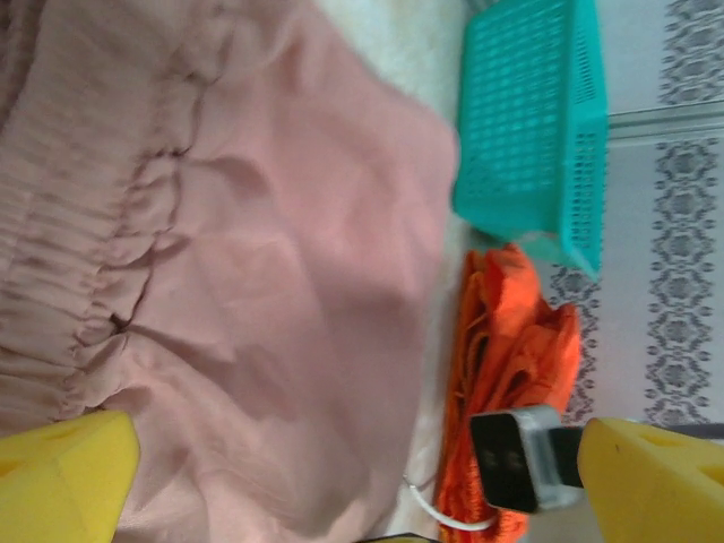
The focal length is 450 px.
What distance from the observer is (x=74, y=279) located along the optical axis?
0.465ft

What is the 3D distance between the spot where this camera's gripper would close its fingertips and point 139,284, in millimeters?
108

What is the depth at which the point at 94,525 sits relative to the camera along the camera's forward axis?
0.082 m

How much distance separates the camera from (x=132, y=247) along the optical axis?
158 mm

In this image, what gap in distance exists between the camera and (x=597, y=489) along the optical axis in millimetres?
89

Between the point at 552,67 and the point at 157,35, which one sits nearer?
the point at 157,35

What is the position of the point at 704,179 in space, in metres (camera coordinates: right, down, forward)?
(0.487, -0.134, 0.612)

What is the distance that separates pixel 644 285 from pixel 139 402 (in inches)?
26.73

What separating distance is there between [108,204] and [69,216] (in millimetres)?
13

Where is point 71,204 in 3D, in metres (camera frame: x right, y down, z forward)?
(-0.090, -0.023, 0.140)

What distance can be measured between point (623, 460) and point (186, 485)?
0.160 m

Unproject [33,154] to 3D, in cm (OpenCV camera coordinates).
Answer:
(-9.5, -3.6, 13.1)

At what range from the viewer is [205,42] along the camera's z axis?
0.180 m

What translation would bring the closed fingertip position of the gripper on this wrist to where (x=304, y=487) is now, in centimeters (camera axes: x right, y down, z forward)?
(-2.7, 7.8, 14.1)

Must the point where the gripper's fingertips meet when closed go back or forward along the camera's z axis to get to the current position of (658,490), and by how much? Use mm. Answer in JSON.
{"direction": "back", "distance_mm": 22}

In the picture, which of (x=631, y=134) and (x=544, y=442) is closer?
(x=544, y=442)

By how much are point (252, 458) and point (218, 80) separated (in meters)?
0.167

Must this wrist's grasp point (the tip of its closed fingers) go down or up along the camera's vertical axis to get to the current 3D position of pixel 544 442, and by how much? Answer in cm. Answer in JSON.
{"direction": "down", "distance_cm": 3.5}

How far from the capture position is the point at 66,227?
0.139 m

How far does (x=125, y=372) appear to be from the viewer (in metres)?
0.156

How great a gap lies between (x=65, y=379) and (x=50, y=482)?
0.083 metres

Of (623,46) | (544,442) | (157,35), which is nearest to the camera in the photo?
(157,35)

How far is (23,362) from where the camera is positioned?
0.131 m

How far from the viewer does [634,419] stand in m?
0.604

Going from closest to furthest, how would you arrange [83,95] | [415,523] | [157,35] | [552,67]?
[83,95] → [157,35] → [552,67] → [415,523]

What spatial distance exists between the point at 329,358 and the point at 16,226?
168 mm

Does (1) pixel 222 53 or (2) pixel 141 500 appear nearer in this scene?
(2) pixel 141 500
